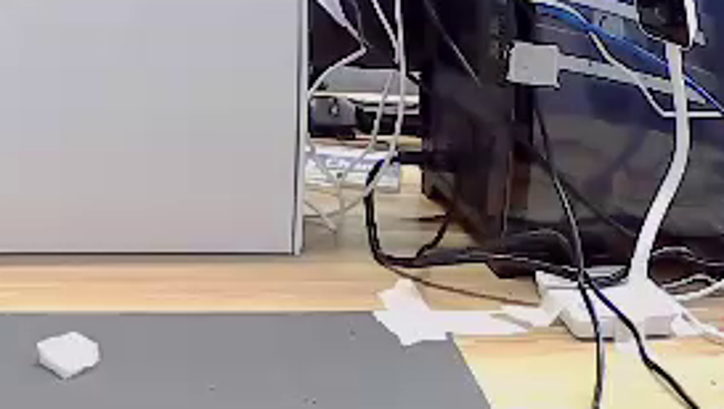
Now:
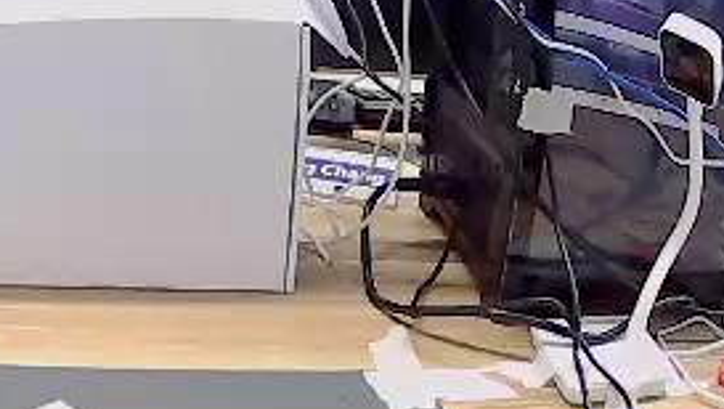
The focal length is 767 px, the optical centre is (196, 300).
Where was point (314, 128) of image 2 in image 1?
[314, 127]
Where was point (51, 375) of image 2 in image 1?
[64, 319]
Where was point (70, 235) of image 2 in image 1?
[82, 199]
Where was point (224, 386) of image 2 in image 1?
[235, 324]
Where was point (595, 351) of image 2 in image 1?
[601, 291]
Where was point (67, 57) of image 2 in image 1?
[81, 24]
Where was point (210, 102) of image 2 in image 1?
[216, 64]
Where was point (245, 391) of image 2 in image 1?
[256, 328]
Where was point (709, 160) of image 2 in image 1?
[694, 111]
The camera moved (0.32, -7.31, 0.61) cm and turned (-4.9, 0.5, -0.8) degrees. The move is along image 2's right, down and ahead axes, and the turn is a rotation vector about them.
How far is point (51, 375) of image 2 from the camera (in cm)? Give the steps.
In image 1: (64, 319)
Lens distortion: small
Without the rotation = (64, 319) rotated by (4.9, -0.5, 0.8) degrees = (57, 251)
Parallax in y = 251 - 375 = -124 px
Pixels from centre = 251 - 300 = -49 px
Depth = (focal length · move down - pixels from centre · move ahead) / parallax = (767 · (-7.31) - (-49) · 0.61) / (-124) = (-5606.77 - (-29.89)) / (-124) = -5576.88 / (-124) = 45.0 cm
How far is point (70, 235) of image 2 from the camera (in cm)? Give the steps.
In image 1: (82, 199)
Lens distortion: small
Without the rotation = (82, 199) rotated by (4.9, -0.5, 0.8) degrees = (75, 129)
Parallax in y = 129 - 235 = -106 px
Pixels from centre = 129 - 300 = -171 px
Depth = (focal length · move down - pixels from centre · move ahead) / parallax = (767 · (-7.31) - (-171) · 0.61) / (-106) = (-5606.77 - (-104.31)) / (-106) = -5502.46 / (-106) = 51.9 cm
